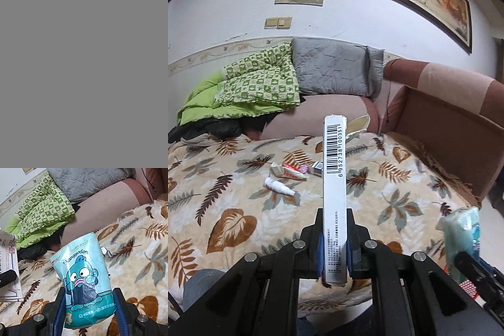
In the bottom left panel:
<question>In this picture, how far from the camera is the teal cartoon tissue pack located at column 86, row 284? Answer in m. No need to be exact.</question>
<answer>0.11 m</answer>
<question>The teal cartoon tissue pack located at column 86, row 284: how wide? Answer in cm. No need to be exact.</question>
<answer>4 cm</answer>
